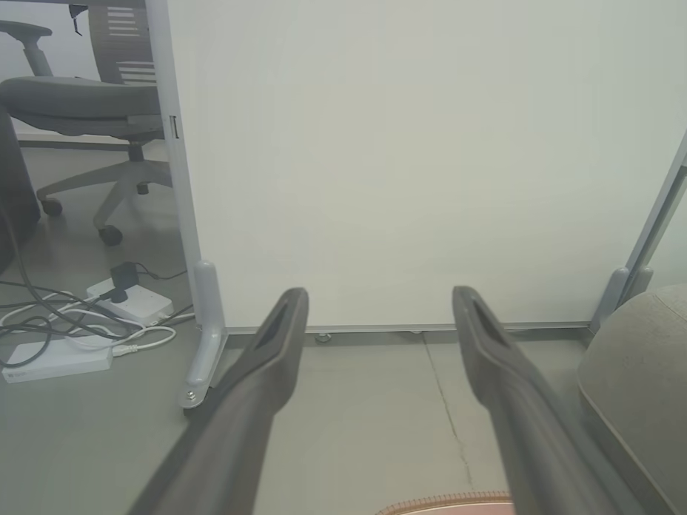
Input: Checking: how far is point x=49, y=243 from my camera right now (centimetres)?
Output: Its depth is about 129.5 centimetres.
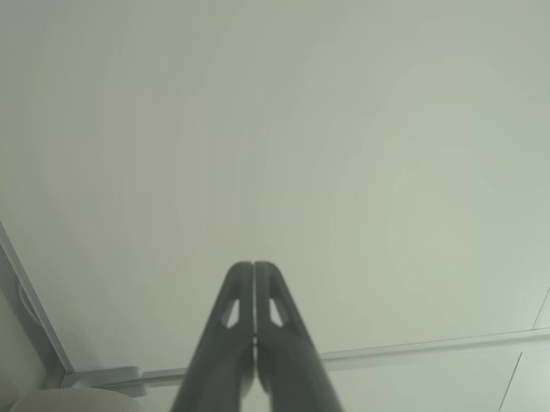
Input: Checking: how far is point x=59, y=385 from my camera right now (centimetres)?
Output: Its depth is about 93.1 centimetres.
